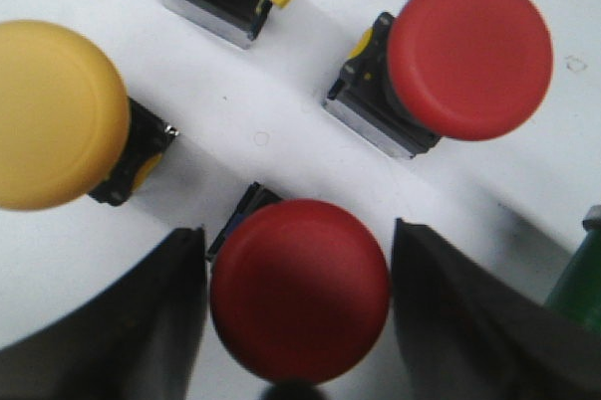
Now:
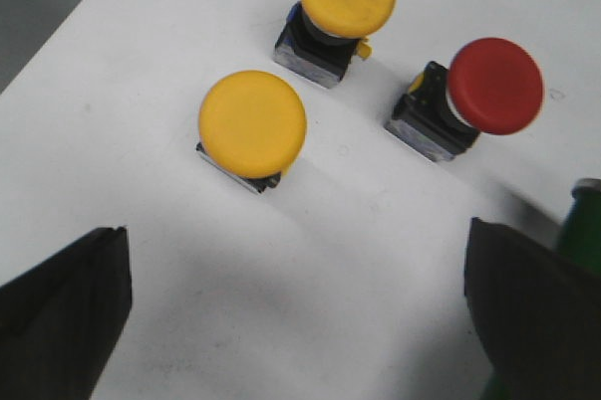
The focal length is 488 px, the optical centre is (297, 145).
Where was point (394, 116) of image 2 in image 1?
[330, 94]
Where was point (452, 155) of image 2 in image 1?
[412, 154]
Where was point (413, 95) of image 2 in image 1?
[350, 65]
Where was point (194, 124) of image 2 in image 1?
hidden
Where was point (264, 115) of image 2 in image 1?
[45, 105]
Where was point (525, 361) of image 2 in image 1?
on the gripper
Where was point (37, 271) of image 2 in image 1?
on the gripper
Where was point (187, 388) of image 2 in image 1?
out of view
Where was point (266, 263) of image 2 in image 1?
hidden
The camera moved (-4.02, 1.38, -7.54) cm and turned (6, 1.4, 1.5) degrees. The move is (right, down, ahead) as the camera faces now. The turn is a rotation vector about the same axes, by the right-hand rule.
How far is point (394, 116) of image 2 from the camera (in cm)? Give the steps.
Same point in image 1: (330, 94)
Lens distortion: small
Corrected for the turn = (330, 94) rotated by (-6, -1.4, -1.5) degrees = (317, 145)
Parallax in x = 317 - 394 = -77 px
Pixels from centre = 317 - 297 = 20 px
Depth = (focal length × move right - pixels from centre × move ahead) / parallax = (488 × (-4.02) - 20 × (-7.54)) / (-77) = (-1961.76 - (-150.8)) / (-77) = -1810.96 / (-77) = 23.5 cm
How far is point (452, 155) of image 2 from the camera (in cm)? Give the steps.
Same point in image 1: (412, 154)
Lens distortion: small
Corrected for the turn = (412, 154) rotated by (-6, -1.4, -1.5) degrees = (401, 202)
Parallax in x = 401 - 452 = -51 px
Pixels from centre = 401 - 297 = 104 px
Depth = (focal length × move right - pixels from centre × move ahead) / parallax = (488 × (-4.02) - 104 × (-7.54)) / (-51) = (-1961.76 - (-784.16)) / (-51) = -1177.6 / (-51) = 23.1 cm
